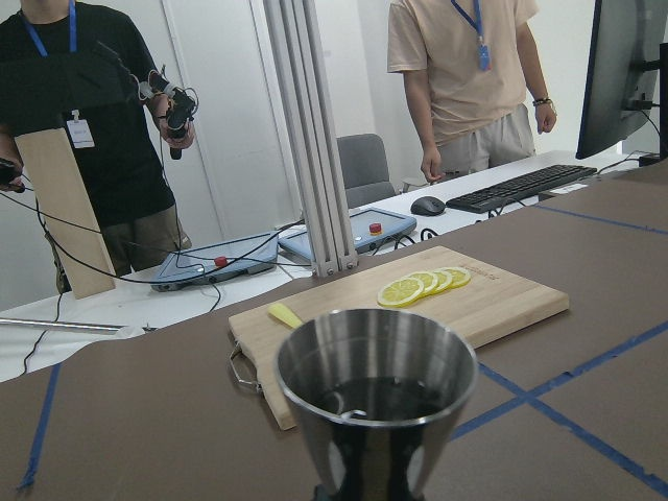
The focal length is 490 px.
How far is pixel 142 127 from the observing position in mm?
1530

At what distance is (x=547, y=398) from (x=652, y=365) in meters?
0.10

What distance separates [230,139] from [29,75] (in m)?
1.48

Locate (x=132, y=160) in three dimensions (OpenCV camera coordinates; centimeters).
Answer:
(-62.0, -28.6, 148.9)

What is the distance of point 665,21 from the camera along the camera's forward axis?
1.12 metres

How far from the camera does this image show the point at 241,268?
1096mm

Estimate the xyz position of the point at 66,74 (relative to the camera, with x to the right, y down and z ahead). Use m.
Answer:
(-0.592, -0.395, 1.069)

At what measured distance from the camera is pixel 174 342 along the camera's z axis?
0.62 m

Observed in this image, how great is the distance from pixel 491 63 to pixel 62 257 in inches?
54.74

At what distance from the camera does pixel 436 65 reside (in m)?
1.62

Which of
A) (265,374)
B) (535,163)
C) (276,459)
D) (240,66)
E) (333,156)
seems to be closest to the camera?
(276,459)

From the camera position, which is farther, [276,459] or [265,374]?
[265,374]

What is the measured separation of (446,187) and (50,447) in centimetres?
132.5

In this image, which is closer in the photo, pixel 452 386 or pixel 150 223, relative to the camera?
pixel 452 386

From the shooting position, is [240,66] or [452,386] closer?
[452,386]

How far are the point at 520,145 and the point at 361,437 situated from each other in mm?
1754

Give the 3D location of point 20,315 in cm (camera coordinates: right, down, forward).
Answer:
(-74.4, 14.8, 114.6)

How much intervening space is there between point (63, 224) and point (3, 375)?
0.39 meters

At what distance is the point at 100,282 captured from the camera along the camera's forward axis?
1.18 meters

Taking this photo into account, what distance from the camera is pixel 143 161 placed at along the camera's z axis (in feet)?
4.97

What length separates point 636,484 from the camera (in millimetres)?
309

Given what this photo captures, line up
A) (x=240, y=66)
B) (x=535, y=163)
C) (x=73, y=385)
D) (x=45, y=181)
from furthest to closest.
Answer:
(x=240, y=66) > (x=535, y=163) > (x=45, y=181) > (x=73, y=385)

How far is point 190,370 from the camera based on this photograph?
0.55 metres
